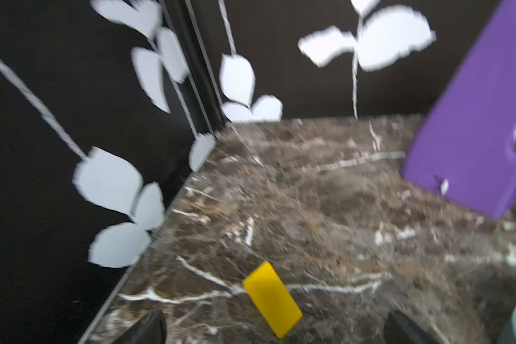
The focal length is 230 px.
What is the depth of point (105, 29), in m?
0.289
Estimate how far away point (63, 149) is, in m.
0.252
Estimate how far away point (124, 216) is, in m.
0.324
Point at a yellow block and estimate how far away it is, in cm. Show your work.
Location: (275, 304)
Edge pixels: (253, 271), (291, 328)
Size in the image = sqrt((291 - 253)^2 + (328 - 271)^2) = 69 px
Physical size ≈ 6.0 cm
Depth = focal length * physical size / size in the image = 230 * 6.0 / 69 = 20.0 cm
